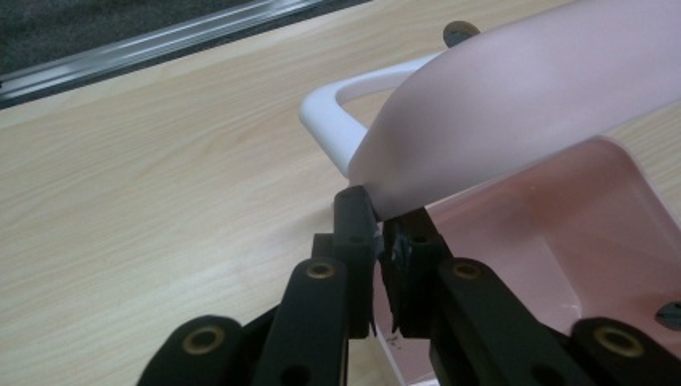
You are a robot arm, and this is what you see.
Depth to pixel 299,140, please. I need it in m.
0.358 m
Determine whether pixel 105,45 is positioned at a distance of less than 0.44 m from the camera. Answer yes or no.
No
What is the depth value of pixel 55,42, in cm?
102.9 cm
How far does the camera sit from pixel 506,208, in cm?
35.7 cm
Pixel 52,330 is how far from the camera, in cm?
28.9 cm
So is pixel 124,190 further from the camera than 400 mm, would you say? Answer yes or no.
No
